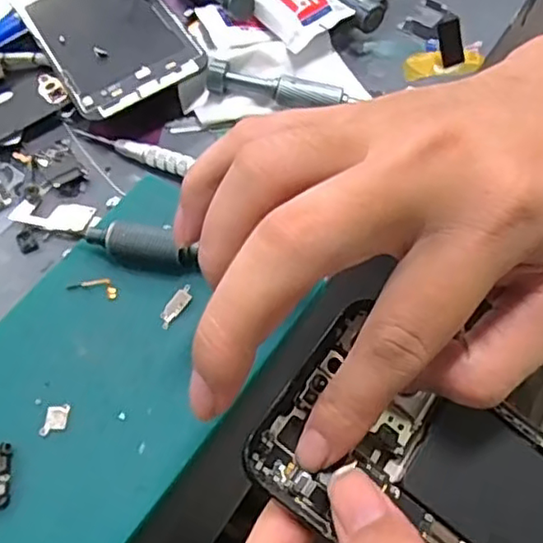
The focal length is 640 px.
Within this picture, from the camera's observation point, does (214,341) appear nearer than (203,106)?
Yes

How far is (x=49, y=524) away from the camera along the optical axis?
0.240 m

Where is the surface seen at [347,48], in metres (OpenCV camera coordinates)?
(0.045, -0.133, 0.375)

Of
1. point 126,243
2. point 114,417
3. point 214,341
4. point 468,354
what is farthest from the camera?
point 126,243

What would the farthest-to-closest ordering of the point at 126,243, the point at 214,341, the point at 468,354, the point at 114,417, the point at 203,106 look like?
the point at 203,106 → the point at 126,243 → the point at 114,417 → the point at 468,354 → the point at 214,341

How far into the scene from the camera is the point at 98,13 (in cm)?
37.5

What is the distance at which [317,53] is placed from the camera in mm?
356

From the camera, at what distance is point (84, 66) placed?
1.153 feet

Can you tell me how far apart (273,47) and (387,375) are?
9.05 inches

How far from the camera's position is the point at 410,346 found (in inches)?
7.10

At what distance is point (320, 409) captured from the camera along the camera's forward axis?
19.9cm

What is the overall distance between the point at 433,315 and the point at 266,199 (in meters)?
0.057

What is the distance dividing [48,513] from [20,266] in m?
0.125

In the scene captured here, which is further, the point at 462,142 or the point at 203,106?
the point at 203,106

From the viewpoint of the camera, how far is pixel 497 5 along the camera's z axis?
380mm

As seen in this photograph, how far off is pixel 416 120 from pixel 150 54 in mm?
210

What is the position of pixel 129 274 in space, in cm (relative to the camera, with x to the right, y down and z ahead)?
(-6.4, 0.1, 28.8)

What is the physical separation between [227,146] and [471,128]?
7.4 cm

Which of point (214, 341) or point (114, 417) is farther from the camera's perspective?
point (114, 417)

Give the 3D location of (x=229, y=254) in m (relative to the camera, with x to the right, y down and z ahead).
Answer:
(-0.012, -0.005, 0.176)

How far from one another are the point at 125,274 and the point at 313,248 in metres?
0.153

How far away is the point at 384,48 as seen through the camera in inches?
14.57

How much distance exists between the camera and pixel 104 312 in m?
0.281
